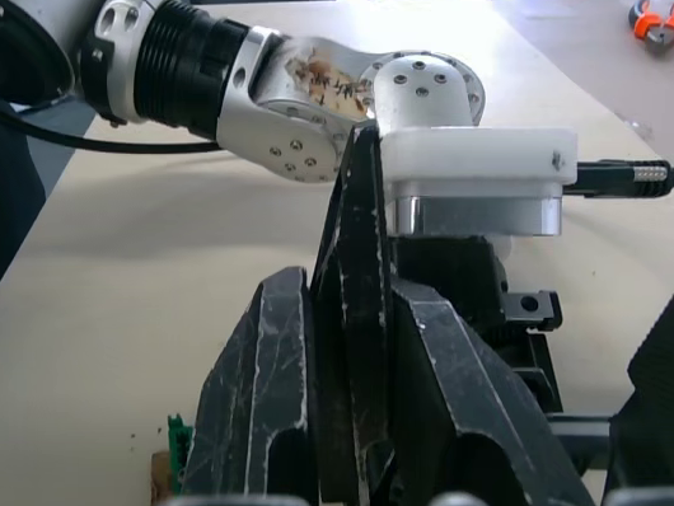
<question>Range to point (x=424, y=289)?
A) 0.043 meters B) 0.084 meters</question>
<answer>B) 0.084 meters</answer>
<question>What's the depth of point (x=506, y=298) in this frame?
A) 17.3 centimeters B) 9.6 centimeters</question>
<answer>A) 17.3 centimeters</answer>
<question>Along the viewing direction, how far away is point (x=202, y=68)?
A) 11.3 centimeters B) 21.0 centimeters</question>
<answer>B) 21.0 centimeters</answer>
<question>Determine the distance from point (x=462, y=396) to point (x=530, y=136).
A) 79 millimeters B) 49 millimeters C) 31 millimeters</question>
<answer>A) 79 millimeters</answer>
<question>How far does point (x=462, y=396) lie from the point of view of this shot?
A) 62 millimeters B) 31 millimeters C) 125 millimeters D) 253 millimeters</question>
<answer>A) 62 millimeters</answer>
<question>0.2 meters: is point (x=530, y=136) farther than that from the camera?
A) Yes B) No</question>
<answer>B) No</answer>
